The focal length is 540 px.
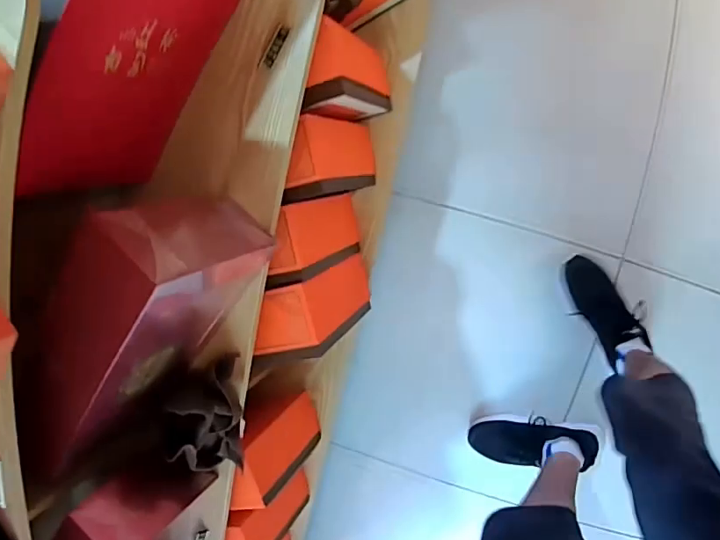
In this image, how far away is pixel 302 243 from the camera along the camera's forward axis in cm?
77.3

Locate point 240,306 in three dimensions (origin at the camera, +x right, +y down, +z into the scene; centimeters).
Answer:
(-15.6, 4.6, 69.0)

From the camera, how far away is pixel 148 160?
0.673 m

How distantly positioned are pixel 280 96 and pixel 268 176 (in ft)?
0.322

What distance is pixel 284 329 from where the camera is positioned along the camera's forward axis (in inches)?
29.44

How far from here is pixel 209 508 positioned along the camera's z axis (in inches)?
30.64

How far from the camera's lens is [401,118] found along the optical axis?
3.158 ft

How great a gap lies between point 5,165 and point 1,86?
0.056m

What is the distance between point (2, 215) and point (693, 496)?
619 mm

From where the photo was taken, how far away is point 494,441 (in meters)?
1.051

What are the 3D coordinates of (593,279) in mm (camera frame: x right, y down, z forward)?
(429, 14, 928)

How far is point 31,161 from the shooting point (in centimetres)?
50.8

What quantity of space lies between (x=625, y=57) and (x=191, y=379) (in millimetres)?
913

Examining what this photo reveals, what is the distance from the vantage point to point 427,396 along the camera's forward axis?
3.652 feet

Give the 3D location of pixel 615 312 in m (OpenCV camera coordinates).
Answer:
(0.461, 0.072, 0.894)

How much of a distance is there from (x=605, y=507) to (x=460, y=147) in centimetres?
82.0

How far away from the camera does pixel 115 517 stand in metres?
0.569
